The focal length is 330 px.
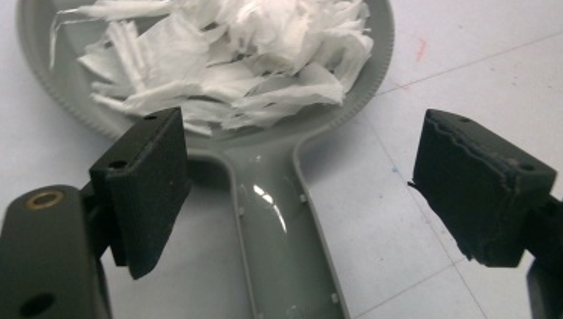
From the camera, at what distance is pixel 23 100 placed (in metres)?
0.152

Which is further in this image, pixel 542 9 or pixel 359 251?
pixel 542 9

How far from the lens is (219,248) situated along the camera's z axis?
0.136m

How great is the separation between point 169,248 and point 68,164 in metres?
0.059

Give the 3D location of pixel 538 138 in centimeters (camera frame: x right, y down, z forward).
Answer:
(14.0, -1.2, 17.7)

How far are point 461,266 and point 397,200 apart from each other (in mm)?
39

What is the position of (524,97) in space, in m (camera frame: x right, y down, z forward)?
(0.141, -0.036, 0.188)

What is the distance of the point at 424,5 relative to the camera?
210 mm

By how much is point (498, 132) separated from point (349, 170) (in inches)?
3.51

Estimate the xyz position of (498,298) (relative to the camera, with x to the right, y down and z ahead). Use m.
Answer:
(0.094, 0.060, 0.140)

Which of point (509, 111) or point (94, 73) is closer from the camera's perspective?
point (94, 73)

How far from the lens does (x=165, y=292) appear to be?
127 millimetres

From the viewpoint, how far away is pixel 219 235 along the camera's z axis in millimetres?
138

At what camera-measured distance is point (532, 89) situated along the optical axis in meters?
0.191

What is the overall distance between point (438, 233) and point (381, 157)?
0.142 ft

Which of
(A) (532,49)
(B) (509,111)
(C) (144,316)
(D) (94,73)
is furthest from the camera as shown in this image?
(A) (532,49)

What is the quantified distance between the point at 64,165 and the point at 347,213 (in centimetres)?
12.7

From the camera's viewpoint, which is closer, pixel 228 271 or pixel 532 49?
pixel 228 271

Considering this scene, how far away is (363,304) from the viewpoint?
0.133m

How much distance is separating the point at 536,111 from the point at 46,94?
0.259 m

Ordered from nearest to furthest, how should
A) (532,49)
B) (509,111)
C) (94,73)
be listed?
(94,73)
(509,111)
(532,49)

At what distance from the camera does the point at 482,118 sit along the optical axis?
0.178 meters

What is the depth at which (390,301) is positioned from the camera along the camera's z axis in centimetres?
13.5
